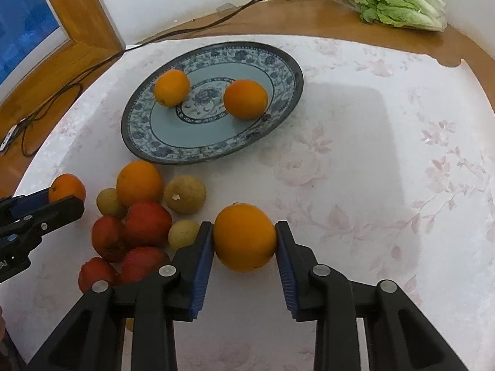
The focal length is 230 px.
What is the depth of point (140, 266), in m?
0.108
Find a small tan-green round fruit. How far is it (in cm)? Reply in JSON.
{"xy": [185, 194], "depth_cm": 13.5}
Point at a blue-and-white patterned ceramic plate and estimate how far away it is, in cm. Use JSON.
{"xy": [195, 130], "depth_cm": 18.7}
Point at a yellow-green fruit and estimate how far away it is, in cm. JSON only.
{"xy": [107, 202], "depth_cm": 14.3}
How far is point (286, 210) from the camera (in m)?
0.140
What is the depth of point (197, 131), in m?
0.186
